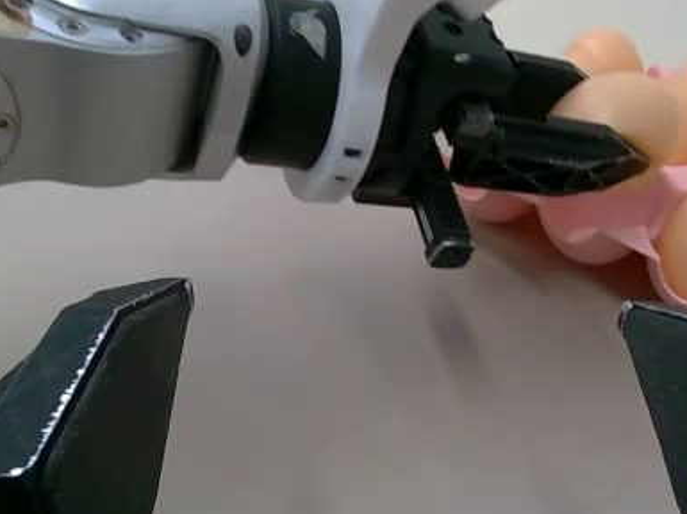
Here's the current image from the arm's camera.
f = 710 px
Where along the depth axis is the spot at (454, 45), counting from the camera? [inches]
7.4 inches

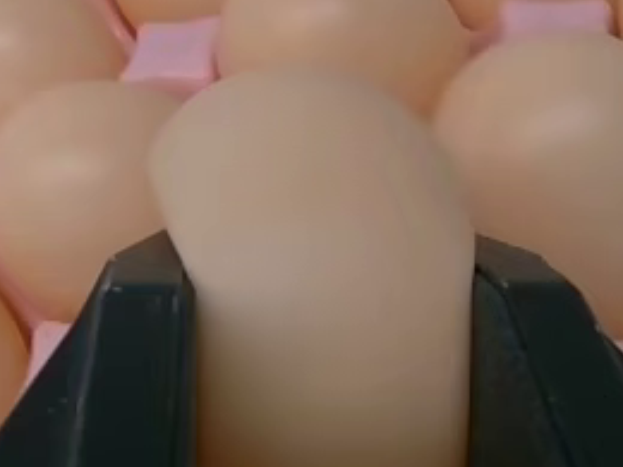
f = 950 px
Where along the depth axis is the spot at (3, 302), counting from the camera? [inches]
5.5 inches

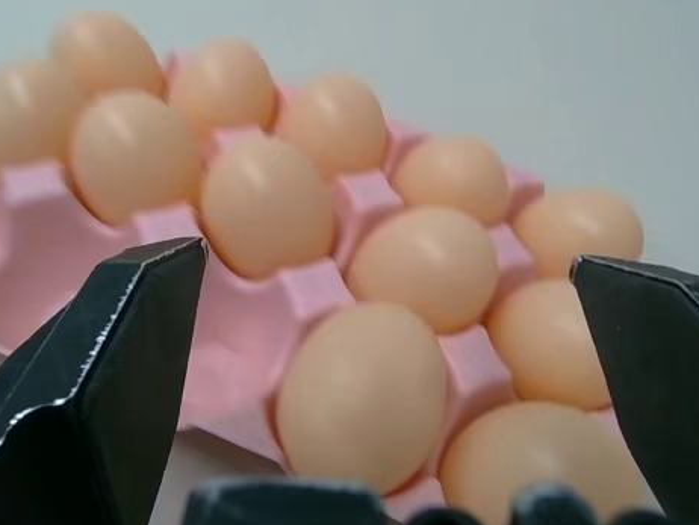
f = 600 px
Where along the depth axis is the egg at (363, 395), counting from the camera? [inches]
5.6 inches

